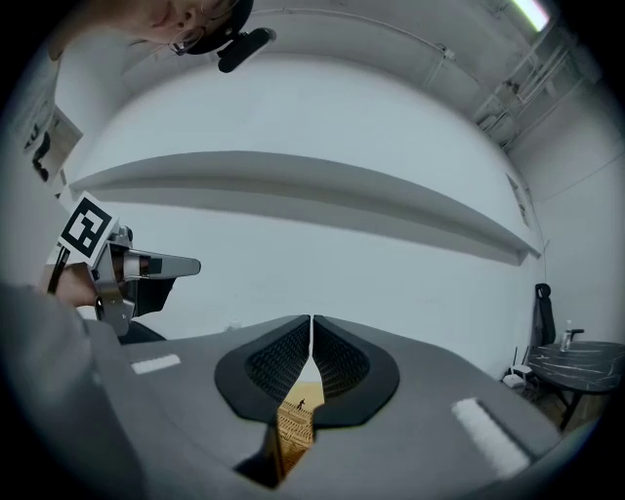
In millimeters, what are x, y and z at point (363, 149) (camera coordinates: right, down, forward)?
(177, -335, 451)

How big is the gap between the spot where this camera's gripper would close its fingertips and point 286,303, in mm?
397

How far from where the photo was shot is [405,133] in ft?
1.710

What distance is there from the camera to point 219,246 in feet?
1.617

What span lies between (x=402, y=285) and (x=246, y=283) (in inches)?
23.16

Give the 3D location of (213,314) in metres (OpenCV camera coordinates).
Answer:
(-0.349, 0.244, 0.428)

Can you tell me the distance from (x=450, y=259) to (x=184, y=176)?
1.369 m

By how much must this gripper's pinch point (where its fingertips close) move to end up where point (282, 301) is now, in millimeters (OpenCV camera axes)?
(-95, 135, 362)

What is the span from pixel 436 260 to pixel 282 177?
76.7 cm

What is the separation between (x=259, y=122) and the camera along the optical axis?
1.473ft

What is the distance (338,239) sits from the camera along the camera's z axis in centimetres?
54.5

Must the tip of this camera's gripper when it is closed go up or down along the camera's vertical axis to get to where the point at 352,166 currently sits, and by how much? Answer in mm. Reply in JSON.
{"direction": "up", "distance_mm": 305}

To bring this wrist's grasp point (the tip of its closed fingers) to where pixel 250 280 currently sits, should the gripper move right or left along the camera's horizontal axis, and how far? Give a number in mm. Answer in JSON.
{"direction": "left", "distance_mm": 209}

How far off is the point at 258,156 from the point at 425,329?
92.4 cm

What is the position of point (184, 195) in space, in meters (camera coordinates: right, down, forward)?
(-0.590, -0.226, 0.526)

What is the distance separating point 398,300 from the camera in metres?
0.506

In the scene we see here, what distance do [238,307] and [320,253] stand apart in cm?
34.2

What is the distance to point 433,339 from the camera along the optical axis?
0.471m

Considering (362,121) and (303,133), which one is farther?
(362,121)

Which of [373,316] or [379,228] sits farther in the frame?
[379,228]

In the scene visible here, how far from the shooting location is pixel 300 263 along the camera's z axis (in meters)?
0.508

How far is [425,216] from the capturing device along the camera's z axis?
61.6cm

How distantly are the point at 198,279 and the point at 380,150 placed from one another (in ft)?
2.684

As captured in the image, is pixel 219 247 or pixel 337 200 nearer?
pixel 219 247

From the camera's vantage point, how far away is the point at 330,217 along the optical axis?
1.852ft
